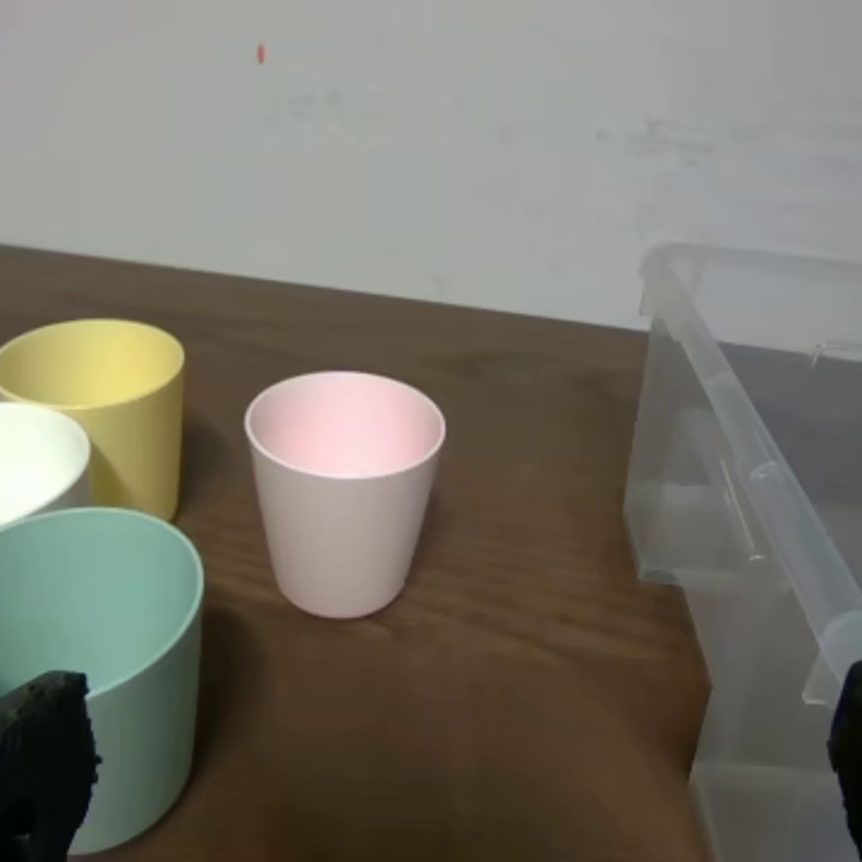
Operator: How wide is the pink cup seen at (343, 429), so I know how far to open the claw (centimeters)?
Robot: Something like 6.7 centimeters.
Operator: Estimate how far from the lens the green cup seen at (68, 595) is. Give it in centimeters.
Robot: Approximately 25.4 centimeters.
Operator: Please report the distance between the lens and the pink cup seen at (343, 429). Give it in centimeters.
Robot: Approximately 34.2 centimeters.
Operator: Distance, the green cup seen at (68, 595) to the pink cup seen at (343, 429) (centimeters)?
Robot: They're about 13.0 centimeters apart.
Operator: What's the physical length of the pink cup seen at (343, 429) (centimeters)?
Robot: I'd say 10.1 centimeters.
